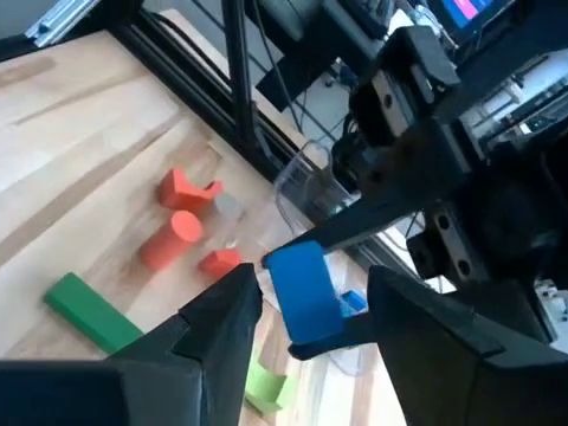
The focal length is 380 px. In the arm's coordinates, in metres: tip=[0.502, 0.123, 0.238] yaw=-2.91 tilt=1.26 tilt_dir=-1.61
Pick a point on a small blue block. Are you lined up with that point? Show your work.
Small blue block: at (295, 264)
Where the gripper would land, going straight down: (316, 280)
Offset right in the picture: about -0.008 m
Offset up in the picture: about 0.002 m
Picture right, in the arm's axes = (cos(yaw), sin(yaw)) = (cos(-2.91), sin(-2.91)) = (-0.973, -0.230)
Picture up, in the arm's axes = (-sin(yaw), cos(yaw)) = (0.230, -0.973)
Move = offset right * picture right + offset up * picture up = -0.008 * (-0.973, -0.230) + 0.002 * (0.230, -0.973) = (0.008, 0.000) m
Goal = tip + move = (0.502, 0.123) + (0.008, 0.000) = (0.510, 0.123) m
Length of the move = sqrt(0.008^2 + 0.000^2) = 0.008 m
Lined up (within 0.02 m)? 0.008 < 0.02, so yes
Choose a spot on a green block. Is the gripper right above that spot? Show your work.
Green block: at (72, 297)
Where the gripper would land, going straight down: (316, 280)
Offset right in the picture: about -0.029 m
Offset up in the picture: about 0.090 m (measured parallel to the ground, though from here the point appears below the landing spot)
Picture right, in the arm's axes = (cos(yaw), sin(yaw)) = (cos(-2.91), sin(-2.91)) = (-0.973, -0.230)
Picture up, in the arm's axes = (-sin(yaw), cos(yaw)) = (0.230, -0.973)
Move = offset right * picture right + offset up * picture up = -0.029 * (-0.973, -0.230) + 0.090 * (0.230, -0.973) = (0.049, -0.081) m
Goal = tip + move = (0.502, 0.123) + (0.049, -0.081) = (0.551, 0.042) m
Length of the move = sqrt(0.049^2 + (-0.081)^2) = 0.095 m
Lined up (within 0.02 m)? 0.095 >= 0.02, so no
